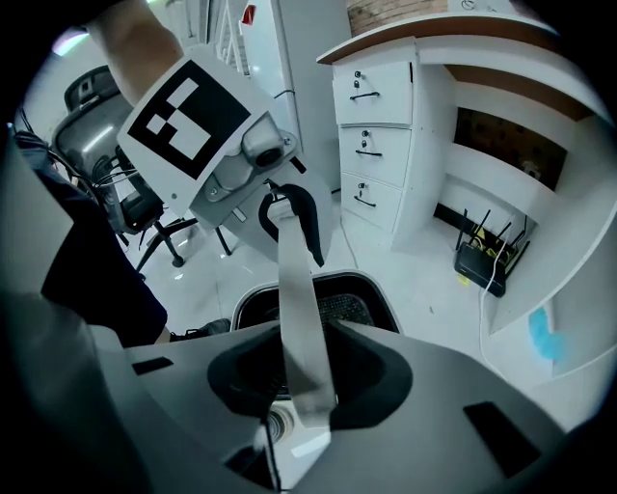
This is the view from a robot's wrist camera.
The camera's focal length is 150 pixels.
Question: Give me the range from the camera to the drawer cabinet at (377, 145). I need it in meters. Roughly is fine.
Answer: about 0.40 m

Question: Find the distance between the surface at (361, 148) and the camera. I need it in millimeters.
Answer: about 457 mm

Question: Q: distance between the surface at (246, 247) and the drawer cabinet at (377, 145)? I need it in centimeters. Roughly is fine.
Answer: about 75 cm

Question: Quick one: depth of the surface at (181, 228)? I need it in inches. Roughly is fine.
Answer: about 34 in

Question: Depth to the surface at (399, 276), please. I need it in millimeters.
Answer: about 498 mm

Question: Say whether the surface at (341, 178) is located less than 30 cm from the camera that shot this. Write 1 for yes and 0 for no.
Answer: 0

